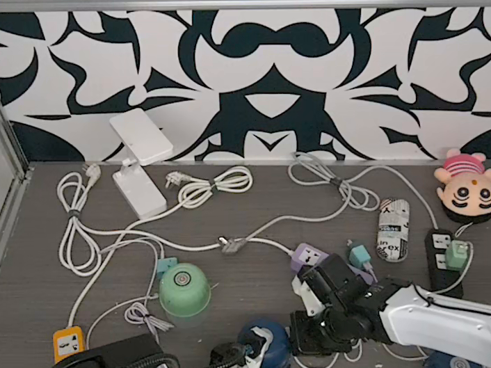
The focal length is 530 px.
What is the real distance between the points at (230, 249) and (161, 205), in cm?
19.0
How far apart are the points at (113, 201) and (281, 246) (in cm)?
38.4
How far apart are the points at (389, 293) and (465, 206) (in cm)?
49.5
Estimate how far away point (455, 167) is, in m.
1.136
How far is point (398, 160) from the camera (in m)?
1.265
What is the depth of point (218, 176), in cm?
115.7
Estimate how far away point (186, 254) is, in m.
1.062
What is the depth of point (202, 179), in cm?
115.4
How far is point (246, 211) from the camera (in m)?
1.140
